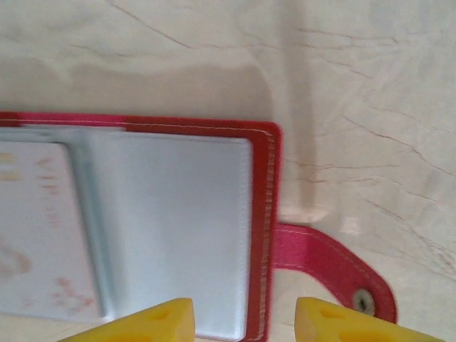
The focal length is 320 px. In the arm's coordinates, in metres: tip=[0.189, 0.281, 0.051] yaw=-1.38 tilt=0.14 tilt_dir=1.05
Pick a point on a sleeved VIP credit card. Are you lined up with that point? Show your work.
Sleeved VIP credit card: at (39, 273)
Going straight down, the gripper lands at: (252, 248)
Error right in the image ≈ -0.097 m
Error up in the image ≈ -0.018 m
Image right, in the arm's axes = (cos(yaw), sin(yaw)) = (cos(-1.38), sin(-1.38)) = (0.190, -0.982)
Image up, in the arm's axes = (-sin(yaw), cos(yaw)) = (0.982, 0.190)
Move = error right * image right + error up * image up = -0.097 * (0.190, -0.982) + (-0.018) * (0.982, 0.190) = (-0.036, 0.092) m
New position = tip + move = (0.189, 0.281) + (-0.036, 0.092) = (0.153, 0.373) m
Distance to move = sqrt((-0.036)^2 + 0.092^2) = 0.099 m
Lined up (within 0.02 m)? 0.099 >= 0.02, so no
